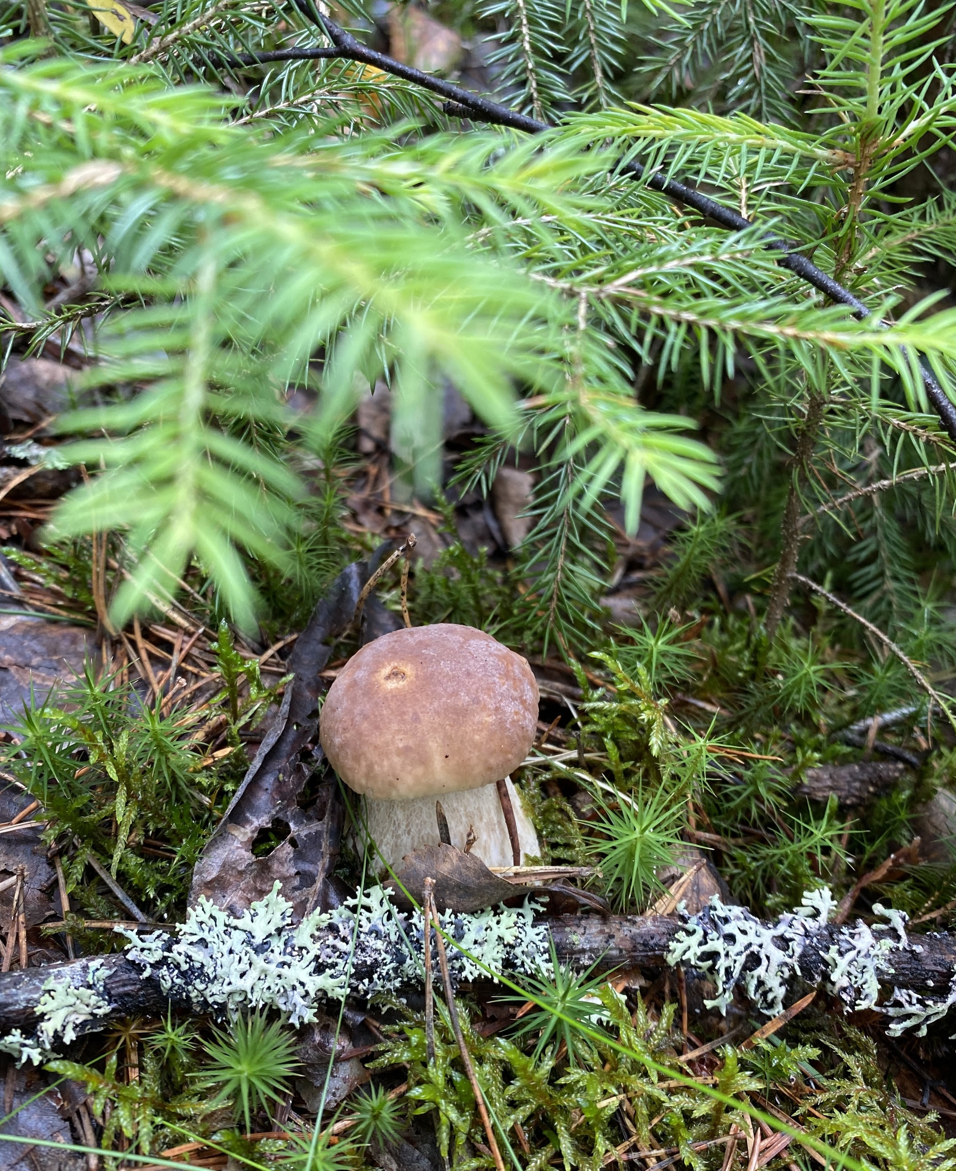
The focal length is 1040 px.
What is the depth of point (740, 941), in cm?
28.5
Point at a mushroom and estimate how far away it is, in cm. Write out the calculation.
Position in the image: (435, 741)
Edges: (397, 631), (488, 865)
Apparent span = √((488 - 397)² + (865 - 631)²) = 251 px
Actual span ≈ 6.8 cm
Depth = focal length · actual span / apparent span = 1040 · 6.8 / 251 = 28.2 cm
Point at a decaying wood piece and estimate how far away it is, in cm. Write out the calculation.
Position in the image: (292, 774)
Edges: (242, 908), (387, 542)
Apparent span = √((387 - 242)² + (908 - 542)²) = 394 px
Actual span ≈ 11.6 cm
Depth = focal length · actual span / apparent span = 1040 · 11.6 / 394 = 30.6 cm
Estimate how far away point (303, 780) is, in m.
0.315
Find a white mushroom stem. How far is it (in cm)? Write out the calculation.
Position in the image: (460, 817)
Edges: (367, 824), (533, 827)
Apparent span = √((533 - 367)² + (827 - 824)²) = 166 px
Actual span ≈ 4.8 cm
Depth = focal length · actual span / apparent span = 1040 · 4.8 / 166 = 30.1 cm
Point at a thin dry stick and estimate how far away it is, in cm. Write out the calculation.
Position in the image: (429, 988)
Edges: (426, 879), (431, 1063)
Apparent span = √((431 - 426)² + (1063 - 879)²) = 184 px
Actual span ≈ 4.8 cm
Depth = focal length · actual span / apparent span = 1040 · 4.8 / 184 = 27.1 cm
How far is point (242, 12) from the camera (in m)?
0.257
